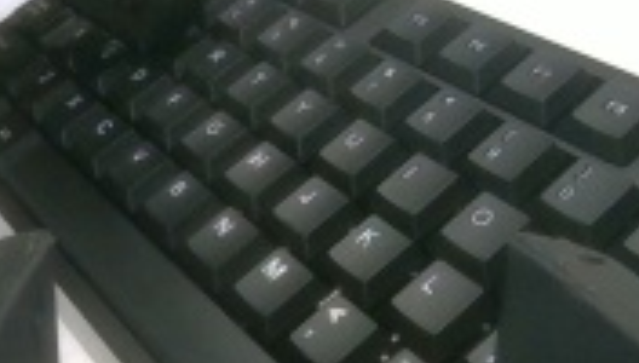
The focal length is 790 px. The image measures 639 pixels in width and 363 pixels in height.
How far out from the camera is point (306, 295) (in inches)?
6.55

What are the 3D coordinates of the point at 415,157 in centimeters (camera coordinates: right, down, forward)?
(2.1, -0.5, 18.3)

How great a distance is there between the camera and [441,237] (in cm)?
16.8

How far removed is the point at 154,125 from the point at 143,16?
0.034m

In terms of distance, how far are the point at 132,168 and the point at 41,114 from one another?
4.8cm

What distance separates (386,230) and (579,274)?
84mm

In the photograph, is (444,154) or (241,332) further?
(444,154)

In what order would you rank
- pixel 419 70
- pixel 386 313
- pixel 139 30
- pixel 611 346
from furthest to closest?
pixel 139 30 → pixel 419 70 → pixel 386 313 → pixel 611 346

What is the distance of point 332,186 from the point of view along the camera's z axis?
189mm

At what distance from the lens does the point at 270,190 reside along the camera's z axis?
7.37 inches

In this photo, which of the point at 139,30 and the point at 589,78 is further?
the point at 139,30

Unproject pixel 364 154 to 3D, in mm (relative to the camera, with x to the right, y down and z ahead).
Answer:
(10, -6, 188)

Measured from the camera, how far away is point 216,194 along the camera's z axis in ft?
0.640

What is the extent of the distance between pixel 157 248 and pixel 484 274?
7.7cm

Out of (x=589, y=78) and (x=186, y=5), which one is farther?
(x=186, y=5)

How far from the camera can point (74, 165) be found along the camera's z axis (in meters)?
0.217

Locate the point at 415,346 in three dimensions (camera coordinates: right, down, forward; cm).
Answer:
(1.8, 3.2, 15.5)

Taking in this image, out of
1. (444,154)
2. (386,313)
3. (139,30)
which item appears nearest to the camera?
(386,313)

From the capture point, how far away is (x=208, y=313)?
0.166 meters

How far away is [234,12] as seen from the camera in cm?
23.6

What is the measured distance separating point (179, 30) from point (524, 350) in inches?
6.61

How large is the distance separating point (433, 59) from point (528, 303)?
0.399 feet

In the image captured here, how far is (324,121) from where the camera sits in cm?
19.8
